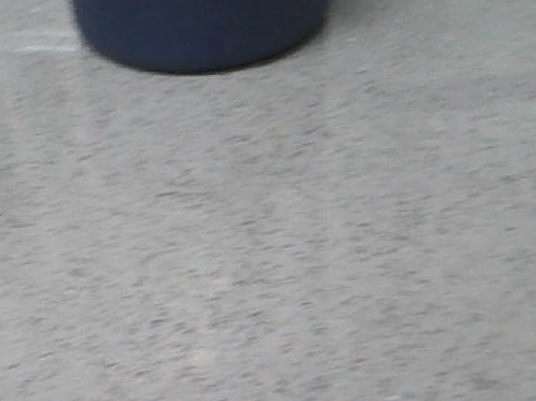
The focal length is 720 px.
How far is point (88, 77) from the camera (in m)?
0.408
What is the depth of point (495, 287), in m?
0.277
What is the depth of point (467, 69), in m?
0.389
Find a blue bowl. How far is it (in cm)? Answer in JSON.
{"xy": [176, 11], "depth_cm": 37.6}
